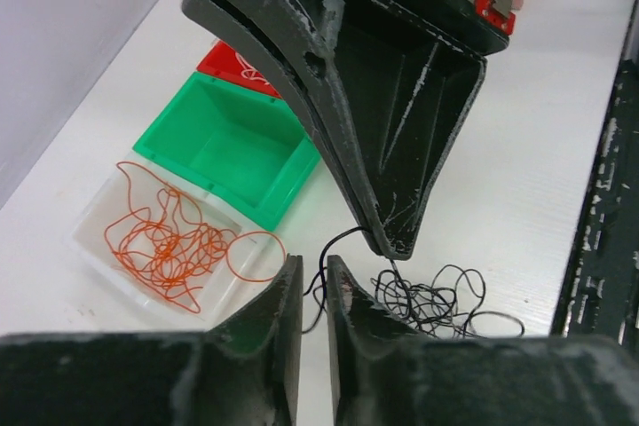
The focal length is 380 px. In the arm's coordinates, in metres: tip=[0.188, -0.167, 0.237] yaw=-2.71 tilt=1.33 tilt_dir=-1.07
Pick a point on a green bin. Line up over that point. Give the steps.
Green bin: at (292, 182)
Spot straight below the gripper: (383, 338)
Offset right in the picture ~ -0.080 m
Offset up in the picture ~ 0.157 m
Picture right, in the arm's axes = (cos(yaw), sin(yaw)) = (cos(-2.71), sin(-2.71)) = (-0.908, -0.418)
Picture up, in the arm's axes = (-sin(yaw), cos(yaw)) = (0.418, -0.908)
Move = offset right * picture right + offset up * picture up = -0.080 * (-0.908, -0.418) + 0.157 * (0.418, -0.908) = (0.138, -0.109) m
Target = tip + move = (0.188, -0.167) + (0.138, -0.109) = (0.326, -0.276) m
Length of the move = sqrt(0.138**2 + (-0.109)**2) = 0.176 m
Already lined up (within 0.02 m)? 0.176 >= 0.02, so no
